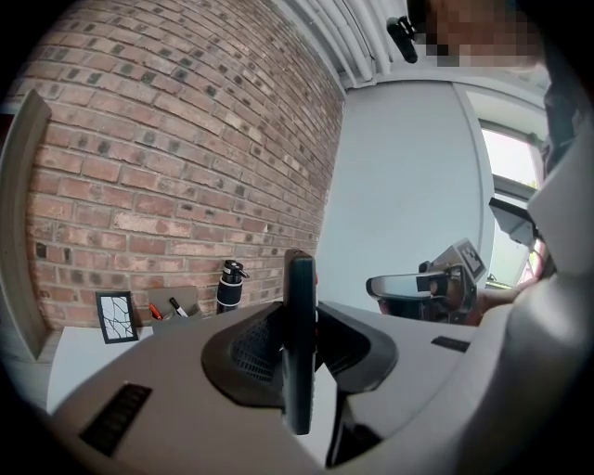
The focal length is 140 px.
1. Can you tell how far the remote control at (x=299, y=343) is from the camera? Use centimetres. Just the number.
8.6
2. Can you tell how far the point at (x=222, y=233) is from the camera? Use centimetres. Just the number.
46.9
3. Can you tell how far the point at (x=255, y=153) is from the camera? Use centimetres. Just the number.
50.1
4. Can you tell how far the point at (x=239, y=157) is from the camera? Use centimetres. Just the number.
45.5
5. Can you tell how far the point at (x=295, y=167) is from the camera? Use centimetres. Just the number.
69.8
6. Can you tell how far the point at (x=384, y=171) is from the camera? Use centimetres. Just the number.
82.4
